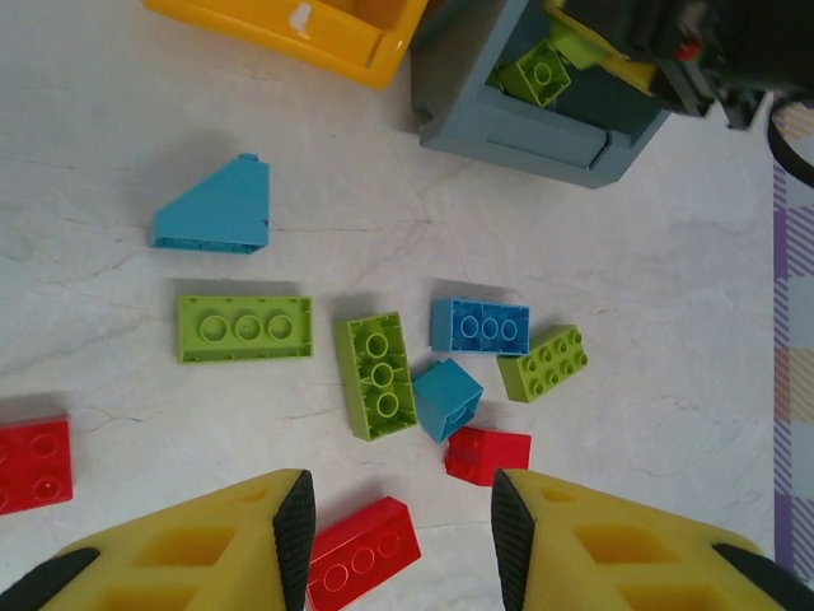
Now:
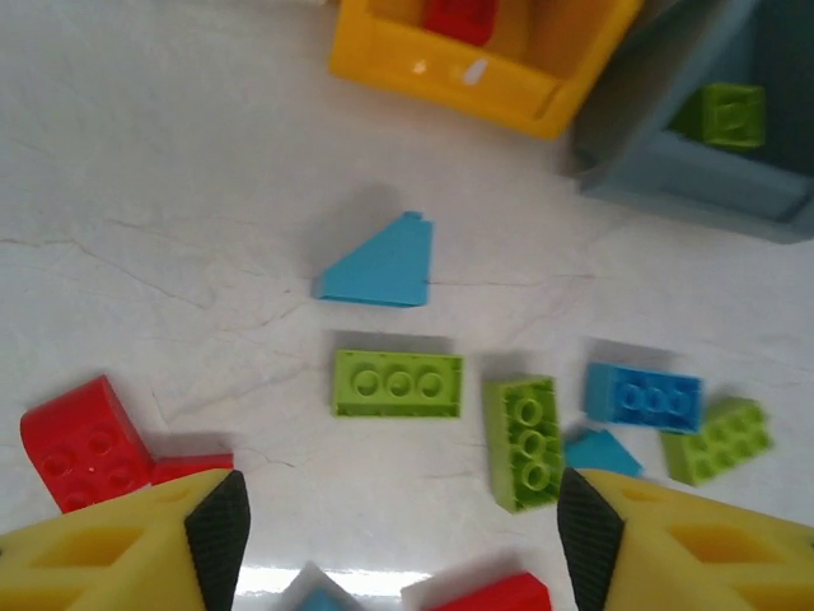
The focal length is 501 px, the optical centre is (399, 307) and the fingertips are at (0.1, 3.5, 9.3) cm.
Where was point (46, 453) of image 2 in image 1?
out of view
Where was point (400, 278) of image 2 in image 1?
[238, 218]
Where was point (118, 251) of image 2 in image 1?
out of view
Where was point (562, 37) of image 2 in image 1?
out of view
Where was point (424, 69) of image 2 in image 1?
[248, 10]
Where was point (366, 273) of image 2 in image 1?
[201, 213]
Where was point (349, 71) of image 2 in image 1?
[169, 8]
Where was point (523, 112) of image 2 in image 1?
[354, 60]
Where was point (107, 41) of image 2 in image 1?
out of view
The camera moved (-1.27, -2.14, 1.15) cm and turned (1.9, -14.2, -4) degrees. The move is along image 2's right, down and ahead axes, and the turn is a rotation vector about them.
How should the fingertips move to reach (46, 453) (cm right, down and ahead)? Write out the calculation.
Match in image 1: out of view, so can't triangulate
Depth by eye: about 18.8 cm
Right of the camera: about -13.4 cm
Down from the camera: about 5.6 cm
Offset = (right, down, depth) - fingertips = (-13.4, 5.6, 18.8) - (0.1, 3.5, 9.3) = (-13.5, 2.1, 9.5) cm
Would the fingertips close on that exact spot? no
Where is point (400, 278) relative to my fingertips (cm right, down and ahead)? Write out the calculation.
Match in image 1: (238, 218)
Lens distortion: small
With the camera's turn undone = (238, 218) rotated by (-1.9, 14.2, 4) degrees = (373, 232)
Parallax in y = 232 - 278 = -46 px
Pixels from centre = 232 - 307 = -75 px
Depth = (focal length * move down - pixels from centre * move ahead) / parallax = (501 * (-2.14) - (-75) * 1.15) / (-46) = (-1072.14 - (-86.25)) / (-46) = -985.89 / (-46) = 21.4 cm
Right of the camera = (x - centre x) * depth / focal length = (400 - 399) * 21.4 / 501 = 0.0 cm
Down from the camera = (y - centre y) * depth / focal length = (278 - 307) * 21.4 / 501 = -1.2 cm
Offset = (right, down, depth) - fingertips = (0.0, -1.2, 21.4) - (0.1, 3.5, 9.3) = (-0.1, -4.7, 12.1) cm
Would the fingertips close on that exact spot? no
